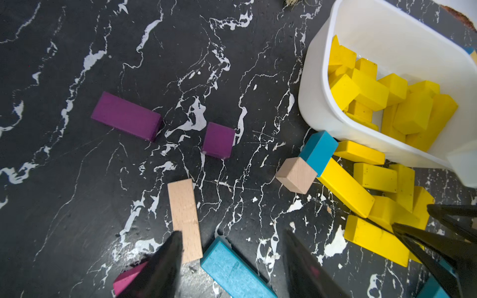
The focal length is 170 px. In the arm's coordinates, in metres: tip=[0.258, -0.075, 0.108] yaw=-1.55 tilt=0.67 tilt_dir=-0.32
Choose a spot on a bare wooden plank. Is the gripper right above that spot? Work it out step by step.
Bare wooden plank: pixel (184, 216)
Going straight down, the gripper lands at: (211, 207)
Offset right in the picture: about -0.029 m
Offset up in the picture: about -0.004 m
Picture right, in the arm's axes = (cos(yaw), sin(yaw)) = (cos(-1.55), sin(-1.55)) = (0.021, -1.000)
Picture up, in the arm's axes = (-sin(yaw), cos(yaw)) = (1.000, 0.021)
Move = offset right * picture right + offset up * picture up = -0.029 * (0.021, -1.000) + (-0.004) * (1.000, 0.021) = (-0.005, 0.029) m
New position = tip + move = (0.258, -0.075) + (-0.005, 0.029) = (0.253, -0.046) m
Distance to move = sqrt((-0.005)^2 + 0.029^2) = 0.029 m
Lined up (within 0.02 m)? 0.029 >= 0.02, so no
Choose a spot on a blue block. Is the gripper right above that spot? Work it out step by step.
Blue block: pixel (232, 271)
Going straight down, the gripper lands at: (211, 207)
Offset right in the picture: about 0.020 m
Offset up in the picture: about -0.057 m
Picture right, in the arm's axes = (cos(yaw), sin(yaw)) = (cos(-1.55), sin(-1.55)) = (0.021, -1.000)
Picture up, in the arm's axes = (-sin(yaw), cos(yaw)) = (1.000, 0.021)
Move = offset right * picture right + offset up * picture up = 0.020 * (0.021, -1.000) + (-0.057) * (1.000, 0.021) = (-0.057, -0.021) m
New position = tip + move = (0.258, -0.075) + (-0.057, -0.021) = (0.201, -0.096) m
Distance to move = sqrt((-0.057)^2 + (-0.021)^2) = 0.061 m
Lined up (within 0.02 m)? 0.061 >= 0.02, so no
